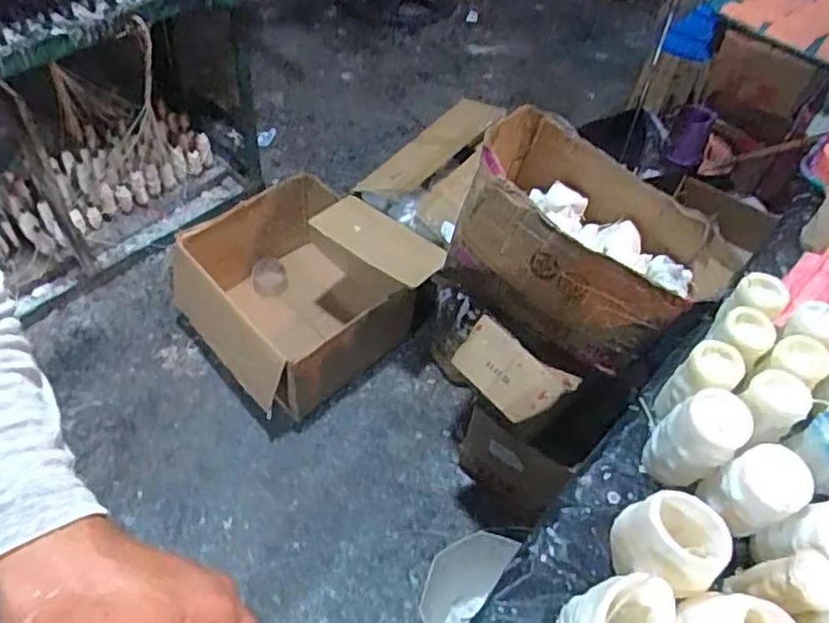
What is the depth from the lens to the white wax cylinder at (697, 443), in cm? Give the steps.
Opposite edges: (653, 478), (741, 399)
Physical span parallel to the image plane ≈ 11.5 cm
Span in the image = √((741 − 653)² + (478 − 399)²) = 118 px
Focal length ≈ 660 px
Depth = focal length × physical span / span in the image = 660 × 11.5 / 118 = 64.3 cm
